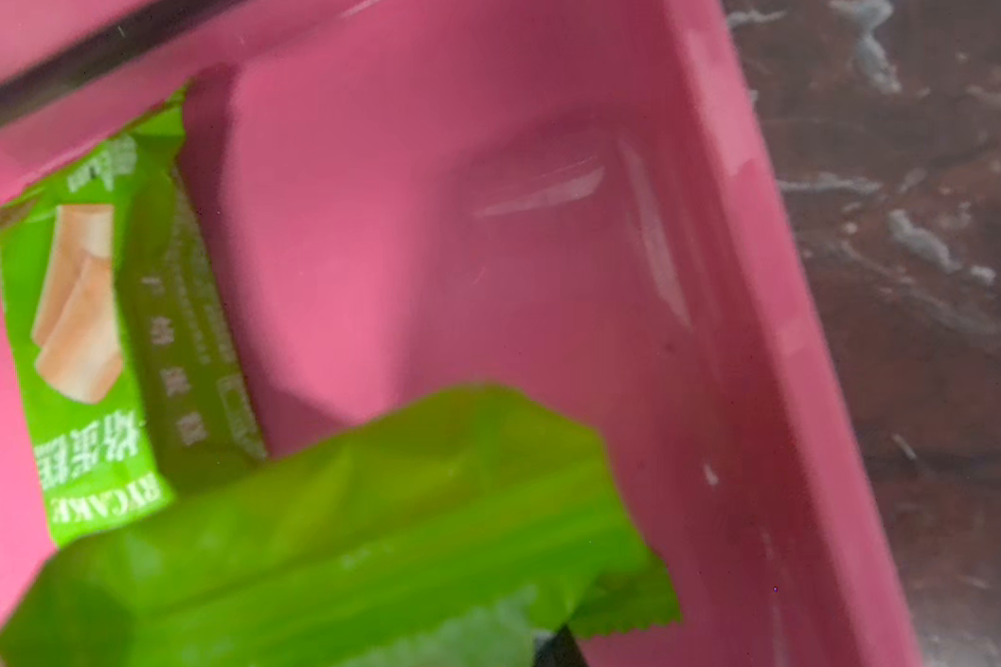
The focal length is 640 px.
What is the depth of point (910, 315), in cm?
9.7
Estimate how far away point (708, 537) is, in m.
0.10
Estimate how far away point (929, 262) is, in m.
0.10
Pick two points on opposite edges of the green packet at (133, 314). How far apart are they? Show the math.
True size: about 3.8 cm
Opposite edges: (10, 343), (217, 296)
Size in the image = sqrt((217 - 10)^2 + (343 - 296)^2) = 212 px
